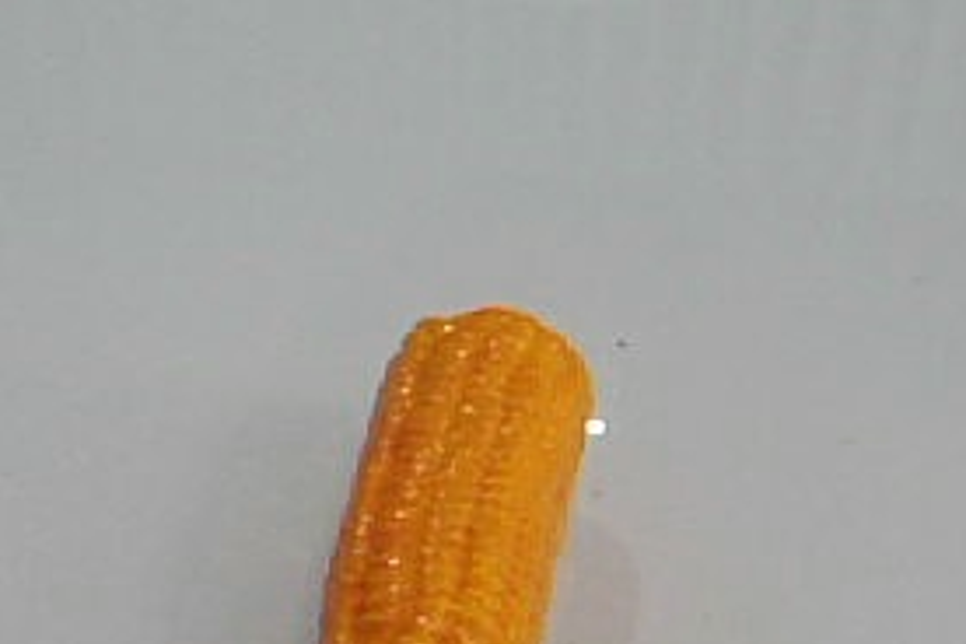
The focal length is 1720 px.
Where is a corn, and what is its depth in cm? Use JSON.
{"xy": [463, 474], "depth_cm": 32.9}
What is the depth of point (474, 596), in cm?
30.7
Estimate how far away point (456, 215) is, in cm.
50.4
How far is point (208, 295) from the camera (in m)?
0.462
